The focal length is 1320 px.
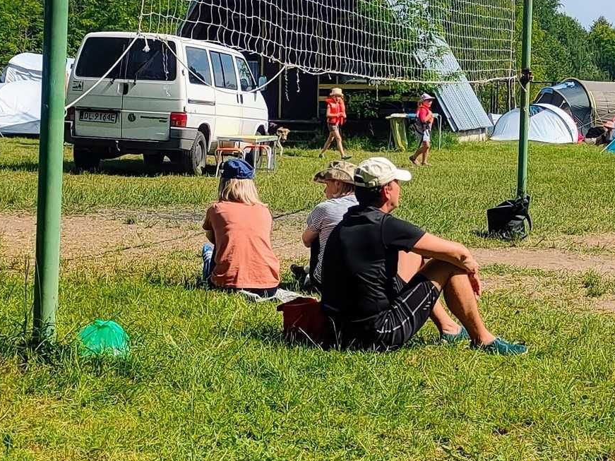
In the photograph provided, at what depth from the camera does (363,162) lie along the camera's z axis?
243 inches

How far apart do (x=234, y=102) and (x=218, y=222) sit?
37.1ft

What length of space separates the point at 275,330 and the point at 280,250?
4.03 meters

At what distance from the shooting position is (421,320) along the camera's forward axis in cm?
597

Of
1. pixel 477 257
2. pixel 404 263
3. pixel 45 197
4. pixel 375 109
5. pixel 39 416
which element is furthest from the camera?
pixel 375 109

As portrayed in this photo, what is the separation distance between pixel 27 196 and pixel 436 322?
8.06m

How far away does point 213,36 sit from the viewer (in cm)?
2703

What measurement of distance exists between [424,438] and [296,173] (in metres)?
14.4

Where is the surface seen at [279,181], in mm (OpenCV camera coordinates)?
(-345, -644, 17052)

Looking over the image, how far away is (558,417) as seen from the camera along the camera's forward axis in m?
4.81

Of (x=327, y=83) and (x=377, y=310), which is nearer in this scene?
(x=377, y=310)

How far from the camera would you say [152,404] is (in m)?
4.87

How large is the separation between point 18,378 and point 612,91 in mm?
56376

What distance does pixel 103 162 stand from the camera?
63.4 feet

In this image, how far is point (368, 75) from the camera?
2534 centimetres

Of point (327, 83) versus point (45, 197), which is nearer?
point (45, 197)

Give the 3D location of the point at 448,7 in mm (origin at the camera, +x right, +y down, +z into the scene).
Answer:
(2550, -4021, 23541)

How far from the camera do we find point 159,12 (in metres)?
11.1

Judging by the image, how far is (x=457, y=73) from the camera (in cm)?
2809

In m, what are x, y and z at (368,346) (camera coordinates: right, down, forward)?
(0.28, 0.51, 5.89)

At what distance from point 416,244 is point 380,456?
1721 mm

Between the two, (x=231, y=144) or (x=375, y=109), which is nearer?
(x=231, y=144)

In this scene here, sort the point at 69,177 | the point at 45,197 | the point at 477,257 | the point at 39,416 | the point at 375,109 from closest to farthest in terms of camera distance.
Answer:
the point at 39,416, the point at 45,197, the point at 477,257, the point at 69,177, the point at 375,109
